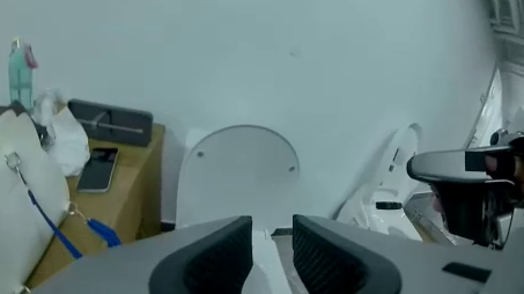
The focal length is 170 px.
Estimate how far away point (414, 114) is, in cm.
99.5
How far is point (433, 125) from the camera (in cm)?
114.3
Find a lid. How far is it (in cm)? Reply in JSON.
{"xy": [242, 170], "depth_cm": 49.4}
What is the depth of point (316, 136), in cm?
81.6
